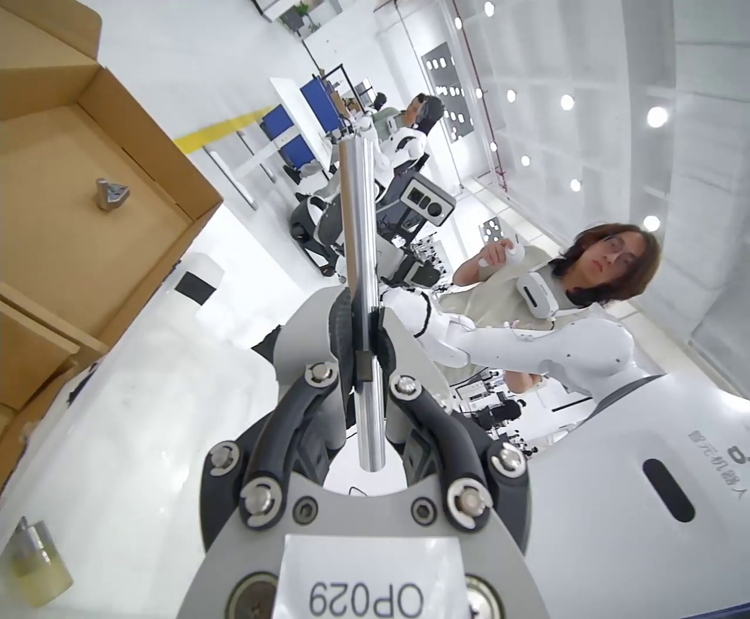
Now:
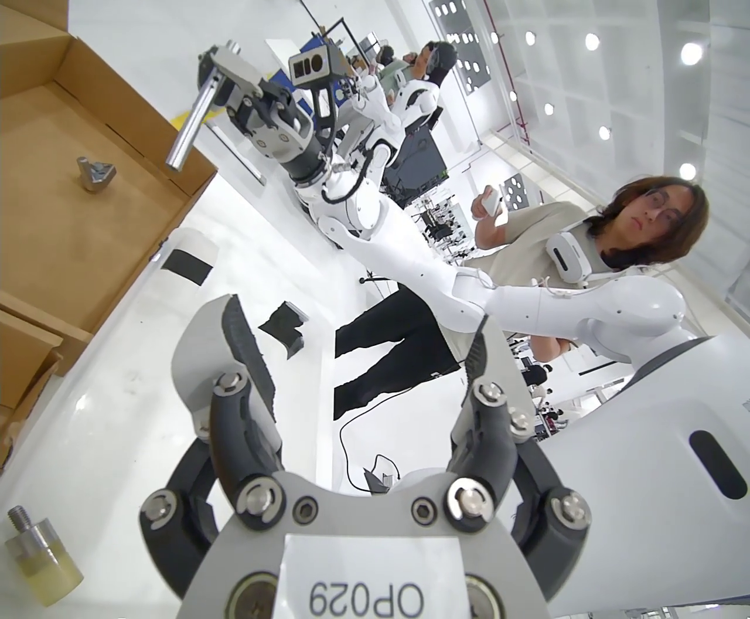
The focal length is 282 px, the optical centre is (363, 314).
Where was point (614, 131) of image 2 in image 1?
[584, 184]
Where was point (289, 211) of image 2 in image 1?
[279, 237]
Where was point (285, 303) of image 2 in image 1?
[279, 327]
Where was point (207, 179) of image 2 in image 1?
[213, 206]
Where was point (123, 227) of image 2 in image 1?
[131, 245]
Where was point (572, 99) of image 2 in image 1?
[547, 153]
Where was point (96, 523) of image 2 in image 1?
[87, 529]
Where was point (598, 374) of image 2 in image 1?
[571, 411]
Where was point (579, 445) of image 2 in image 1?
[546, 472]
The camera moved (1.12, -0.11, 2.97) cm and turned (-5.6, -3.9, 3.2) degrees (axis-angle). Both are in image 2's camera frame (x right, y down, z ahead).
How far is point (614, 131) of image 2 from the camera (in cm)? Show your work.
Match in image 1: (584, 184)
Lens distortion: too large to triangulate
Depth by eye ≈ 367.0 cm
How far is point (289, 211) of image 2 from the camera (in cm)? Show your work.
Match in image 1: (279, 237)
Lens distortion: small
Corrected for the turn = (279, 237) rotated by (5.6, 3.9, -3.2) degrees = (292, 213)
Disparity in x = 292 − 289 = 3 px, too small to triangulate
Depth by eye ≈ 219.1 cm
